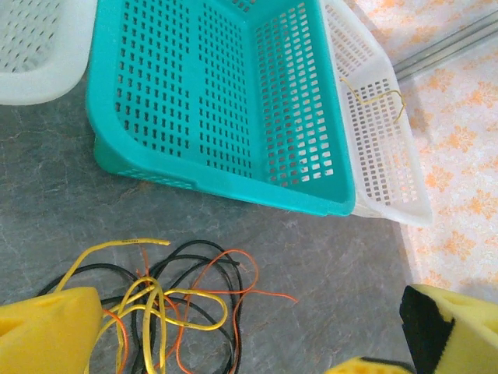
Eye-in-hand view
<question>Starting from the current fingertip position, how should the arm move in the gripper frame to reach the teal basket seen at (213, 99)? I need it in metres. Answer in JSON. Use signs: + is left and down and forward.</question>
<answer>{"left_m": 0.04, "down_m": -0.01, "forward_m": 0.30}</answer>
